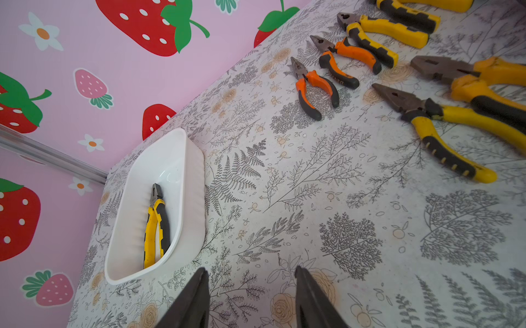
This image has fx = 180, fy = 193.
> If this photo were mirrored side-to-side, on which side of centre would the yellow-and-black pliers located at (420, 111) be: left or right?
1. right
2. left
2
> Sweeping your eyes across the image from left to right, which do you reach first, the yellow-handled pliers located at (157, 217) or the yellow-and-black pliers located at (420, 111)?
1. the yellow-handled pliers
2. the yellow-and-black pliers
1
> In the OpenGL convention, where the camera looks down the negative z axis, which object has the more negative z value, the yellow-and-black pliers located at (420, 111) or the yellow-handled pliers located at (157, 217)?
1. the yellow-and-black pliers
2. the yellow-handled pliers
2
